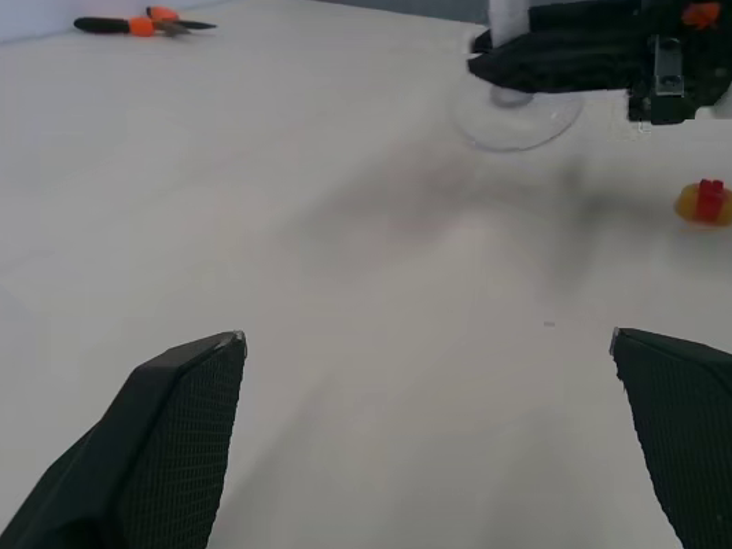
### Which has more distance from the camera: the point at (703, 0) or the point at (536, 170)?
point at (536, 170)

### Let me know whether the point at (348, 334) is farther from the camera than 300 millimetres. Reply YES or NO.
NO

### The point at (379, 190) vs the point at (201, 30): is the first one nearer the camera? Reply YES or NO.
YES

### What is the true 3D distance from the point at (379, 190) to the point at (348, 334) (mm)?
136

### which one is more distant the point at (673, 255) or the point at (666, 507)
point at (673, 255)

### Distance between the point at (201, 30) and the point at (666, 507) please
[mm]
719

